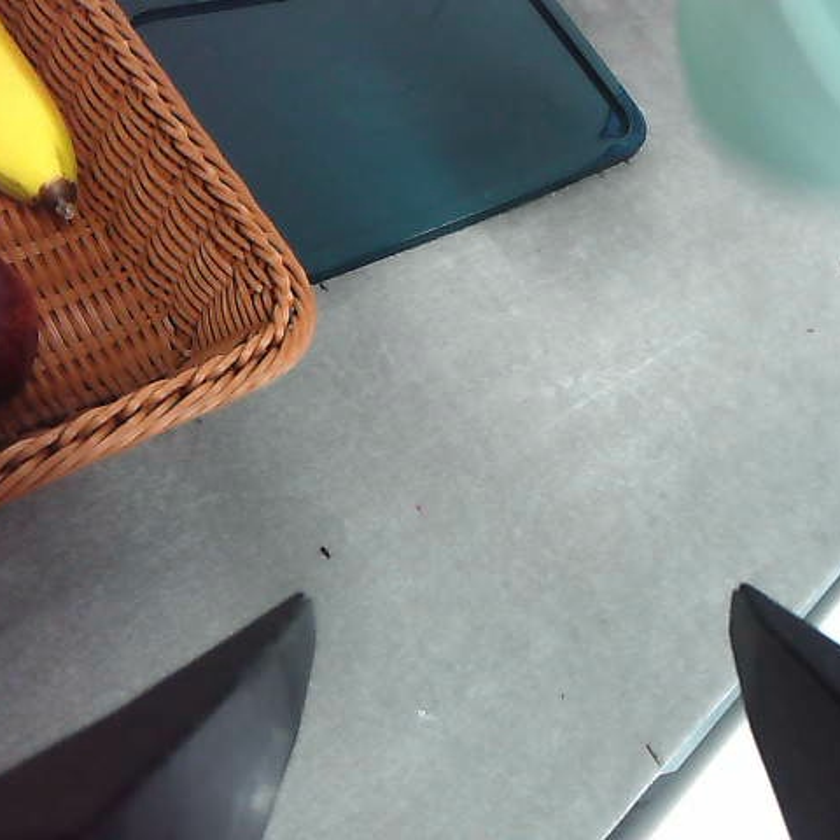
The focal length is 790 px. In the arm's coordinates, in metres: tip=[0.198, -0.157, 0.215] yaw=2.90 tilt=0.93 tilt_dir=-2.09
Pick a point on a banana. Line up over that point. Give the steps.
Banana: pixel (9, 126)
Spot straight below the gripper: (336, 767)
Error right in the image: about -0.146 m
Error up in the image: about 0.193 m
Image right, in the arm's axes = (cos(yaw), sin(yaw)) = (cos(2.90), sin(2.90)) = (-0.971, 0.239)
Image up, in the arm's axes = (-sin(yaw), cos(yaw)) = (-0.239, -0.971)
Move = error right * image right + error up * image up = -0.146 * (-0.971, 0.239) + 0.193 * (-0.239, -0.971) = (0.096, -0.222) m
Target = tip + move = (0.198, -0.157) + (0.096, -0.222) = (0.294, -0.379) m
Length of the move = sqrt(0.096^2 + (-0.222)^2) = 0.242 m
Lined up to begin with (within 0.02 m)? 0.242 >= 0.02, so no
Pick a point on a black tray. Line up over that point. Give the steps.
Black tray: pixel (382, 123)
Spot straight below the gripper: (336, 767)
Error right in the image: about -0.016 m (measured parallel to the ground, though from here the point appears right of the landing spot)
Error up in the image: about 0.300 m
Image right, in the arm's axes = (cos(yaw), sin(yaw)) = (cos(2.90), sin(2.90)) = (-0.971, 0.239)
Image up, in the arm's axes = (-sin(yaw), cos(yaw)) = (-0.239, -0.971)
Move = error right * image right + error up * image up = -0.016 * (-0.971, 0.239) + 0.300 * (-0.239, -0.971) = (-0.056, -0.295) m
Target = tip + move = (0.198, -0.157) + (-0.056, -0.295) = (0.142, -0.452) m
Length of the move = sqrt((-0.056)^2 + (-0.295)^2) = 0.300 m
Lined up to begin with (within 0.02 m)? 0.300 >= 0.02, so no
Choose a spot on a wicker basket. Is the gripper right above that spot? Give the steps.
Wicker basket: pixel (175, 305)
Spot straight below the gripper: (336, 767)
Error right in the image: about -0.086 m
Error up in the image: about 0.160 m
Image right, in the arm's axes = (cos(yaw), sin(yaw)) = (cos(2.90), sin(2.90)) = (-0.971, 0.239)
Image up, in the arm's axes = (-sin(yaw), cos(yaw)) = (-0.239, -0.971)
Move = error right * image right + error up * image up = -0.086 * (-0.971, 0.239) + 0.160 * (-0.239, -0.971) = (0.045, -0.176) m
Target = tip + move = (0.198, -0.157) + (0.045, -0.176) = (0.243, -0.333) m
Length of the move = sqrt(0.045^2 + (-0.176)^2) = 0.182 m
Lined up (within 0.02 m)? 0.182 >= 0.02, so no
